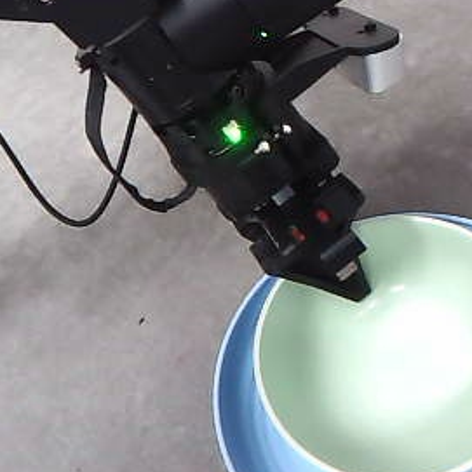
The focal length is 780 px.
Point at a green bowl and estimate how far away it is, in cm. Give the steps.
Location: (368, 385)
Endpoints: (331, 469), (459, 227)
Span in the image = sqrt((459 - 331)^2 + (469 - 227)^2) = 274 px
Real span ≈ 13.5 cm
Depth = focal length * real span / span in the image = 780 * 13.5 / 274 = 38.4 cm
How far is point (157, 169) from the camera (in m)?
0.59
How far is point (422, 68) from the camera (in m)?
0.56
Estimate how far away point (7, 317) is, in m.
0.55
